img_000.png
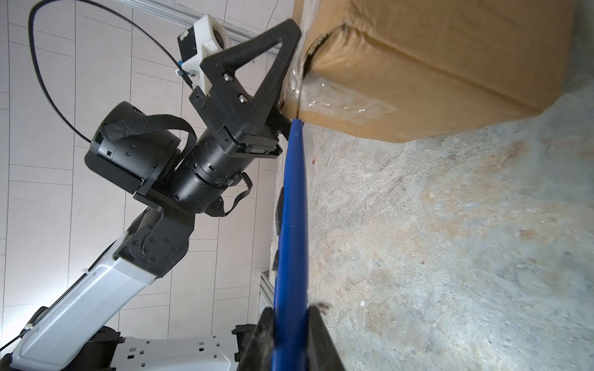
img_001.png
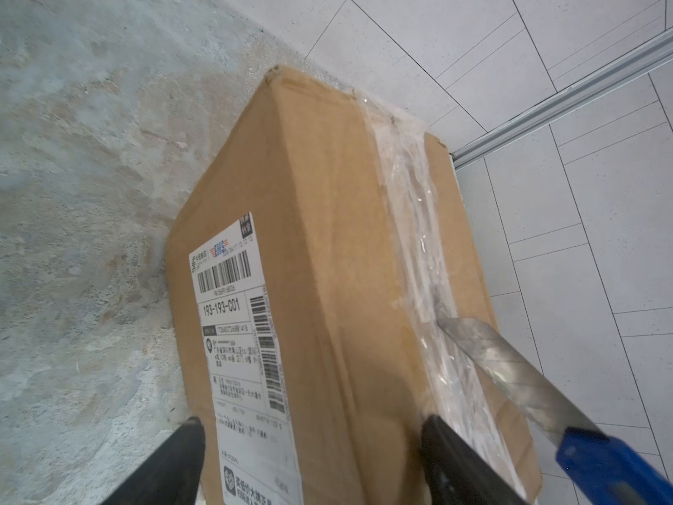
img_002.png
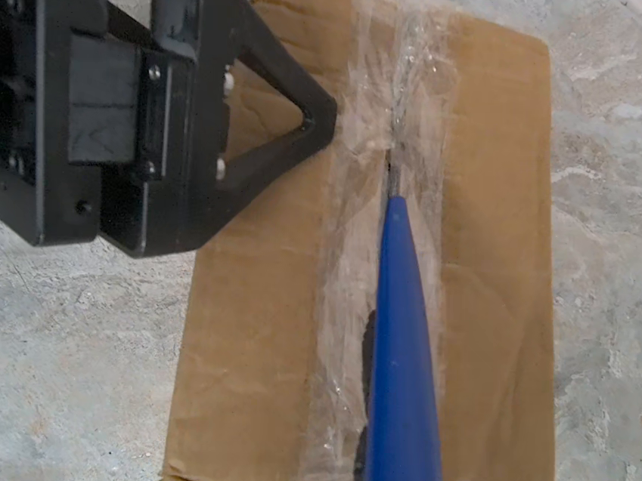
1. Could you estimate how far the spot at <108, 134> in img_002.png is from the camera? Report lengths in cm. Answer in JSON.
{"result_cm": 12.8}
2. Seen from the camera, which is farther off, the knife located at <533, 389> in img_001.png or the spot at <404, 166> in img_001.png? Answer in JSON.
{"result": "spot at <404, 166> in img_001.png"}
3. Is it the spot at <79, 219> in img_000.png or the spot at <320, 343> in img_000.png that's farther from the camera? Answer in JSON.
{"result": "spot at <79, 219> in img_000.png"}
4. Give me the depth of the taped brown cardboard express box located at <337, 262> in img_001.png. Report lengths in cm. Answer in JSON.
{"result_cm": 8.8}
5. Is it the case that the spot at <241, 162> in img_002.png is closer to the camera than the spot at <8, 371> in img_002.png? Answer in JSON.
{"result": true}
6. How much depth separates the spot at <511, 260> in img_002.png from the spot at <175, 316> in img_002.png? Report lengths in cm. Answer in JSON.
{"result_cm": 13.5}
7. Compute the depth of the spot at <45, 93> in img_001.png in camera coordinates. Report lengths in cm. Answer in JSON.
{"result_cm": 17.4}
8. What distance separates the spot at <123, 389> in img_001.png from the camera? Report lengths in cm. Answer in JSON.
{"result_cm": 15.8}
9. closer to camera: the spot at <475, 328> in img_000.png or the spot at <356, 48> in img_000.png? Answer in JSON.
{"result": "spot at <356, 48> in img_000.png"}
